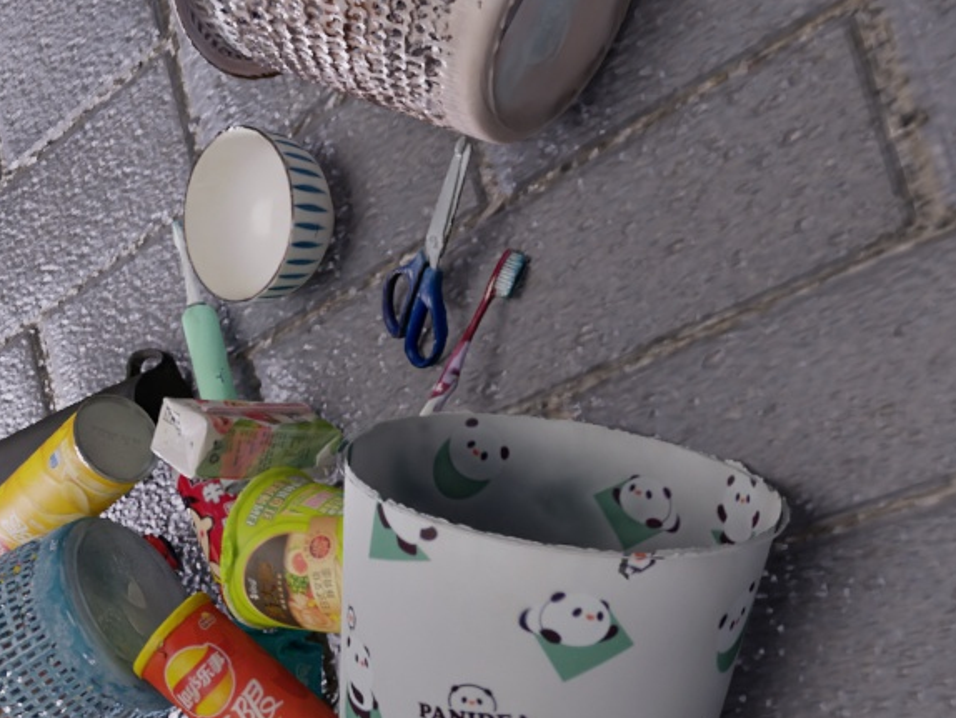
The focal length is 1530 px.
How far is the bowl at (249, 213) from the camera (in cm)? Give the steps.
Opposite edges: (243, 125), (243, 301)
Actual size ≈ 12.0 cm
Apparent size = 301 - 125 = 176 px
Depth = focal length * actual size / apparent size = 1530 * 12.0 / 176 = 104.3 cm
